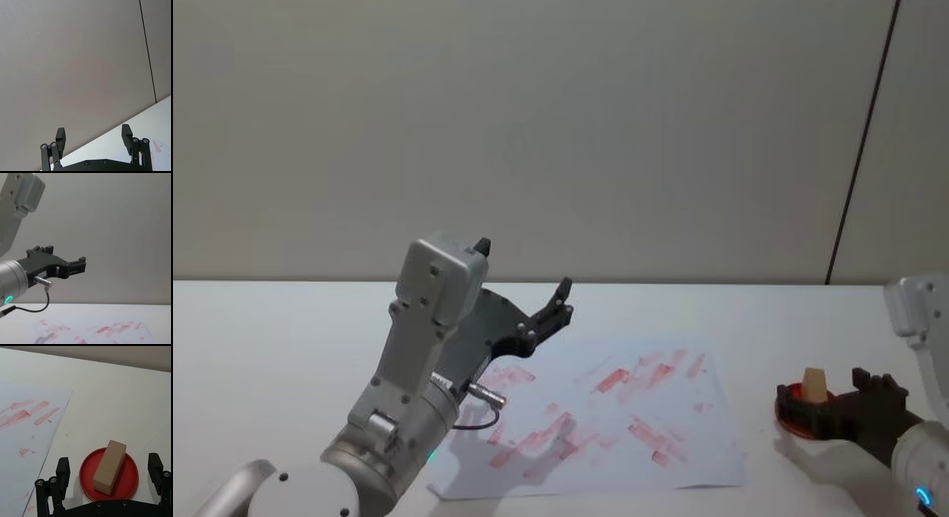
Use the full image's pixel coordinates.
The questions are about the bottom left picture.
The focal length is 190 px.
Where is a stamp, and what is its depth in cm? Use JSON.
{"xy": [110, 468], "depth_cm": 17.9}
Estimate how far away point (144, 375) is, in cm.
32.3
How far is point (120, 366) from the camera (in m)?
0.33
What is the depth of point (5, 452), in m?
0.23
